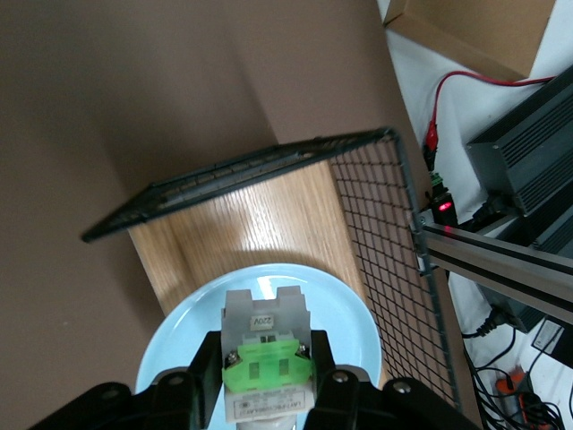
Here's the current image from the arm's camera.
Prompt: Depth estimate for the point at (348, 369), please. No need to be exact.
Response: Approximately 13 cm

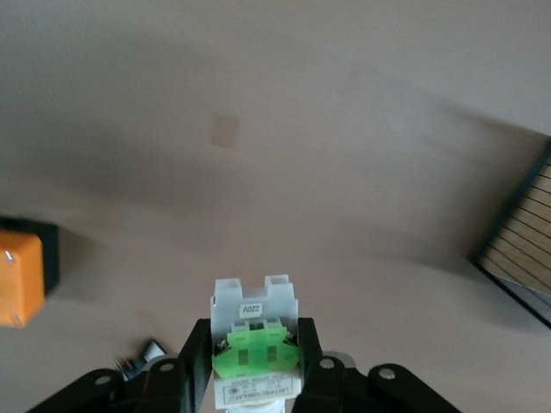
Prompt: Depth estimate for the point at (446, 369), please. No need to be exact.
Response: Approximately 46 cm

